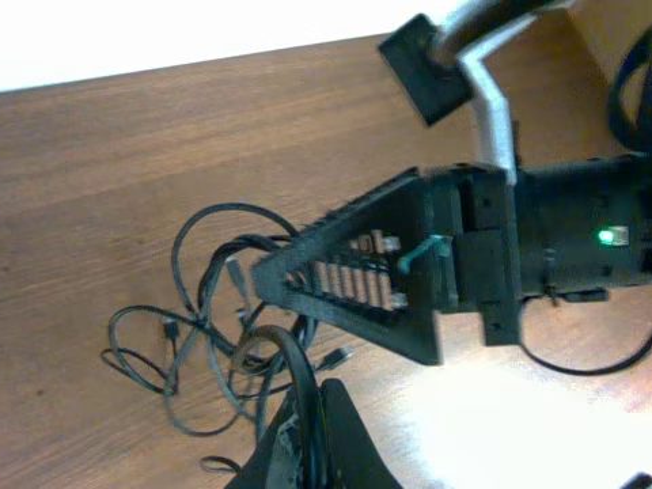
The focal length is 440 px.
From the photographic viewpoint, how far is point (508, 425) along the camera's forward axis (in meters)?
0.564

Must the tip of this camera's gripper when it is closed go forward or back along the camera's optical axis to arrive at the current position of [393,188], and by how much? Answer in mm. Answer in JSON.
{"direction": "forward", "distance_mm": 59}

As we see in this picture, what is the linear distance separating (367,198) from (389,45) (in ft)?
0.216

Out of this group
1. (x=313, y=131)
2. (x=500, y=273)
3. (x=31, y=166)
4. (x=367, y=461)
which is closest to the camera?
(x=367, y=461)

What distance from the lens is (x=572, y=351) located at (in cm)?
62.7

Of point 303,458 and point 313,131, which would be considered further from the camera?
point 313,131

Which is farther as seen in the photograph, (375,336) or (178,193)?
(178,193)

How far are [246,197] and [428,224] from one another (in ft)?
1.401

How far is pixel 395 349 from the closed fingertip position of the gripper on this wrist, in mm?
75

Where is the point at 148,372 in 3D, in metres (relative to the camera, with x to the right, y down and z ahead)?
(-0.187, 0.135, 0.463)

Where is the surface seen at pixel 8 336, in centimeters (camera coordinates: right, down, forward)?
(-31.6, 9.2, 43.6)

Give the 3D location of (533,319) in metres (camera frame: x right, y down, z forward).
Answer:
(0.294, 0.107, 0.622)

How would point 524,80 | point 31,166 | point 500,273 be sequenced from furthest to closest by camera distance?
point 524,80
point 31,166
point 500,273

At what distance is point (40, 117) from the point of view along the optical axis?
20.00 inches

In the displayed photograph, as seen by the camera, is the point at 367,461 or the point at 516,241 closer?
the point at 367,461

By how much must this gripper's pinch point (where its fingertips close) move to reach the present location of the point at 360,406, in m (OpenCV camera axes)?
(0.041, 0.157, 0.421)

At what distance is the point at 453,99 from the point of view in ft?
0.574

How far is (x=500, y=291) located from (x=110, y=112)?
528mm

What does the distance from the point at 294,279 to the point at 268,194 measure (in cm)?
39.1

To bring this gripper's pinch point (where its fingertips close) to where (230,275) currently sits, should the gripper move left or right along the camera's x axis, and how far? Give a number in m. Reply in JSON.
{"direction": "left", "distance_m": 0.111}

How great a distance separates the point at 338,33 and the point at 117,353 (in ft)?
1.731

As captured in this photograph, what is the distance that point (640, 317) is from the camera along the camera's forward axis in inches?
26.86

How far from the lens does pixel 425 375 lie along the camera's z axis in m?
0.551

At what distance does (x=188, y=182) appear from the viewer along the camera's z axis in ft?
1.758

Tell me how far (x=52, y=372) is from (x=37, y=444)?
66mm

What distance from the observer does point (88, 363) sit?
449 mm

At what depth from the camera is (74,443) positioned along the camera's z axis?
0.426m
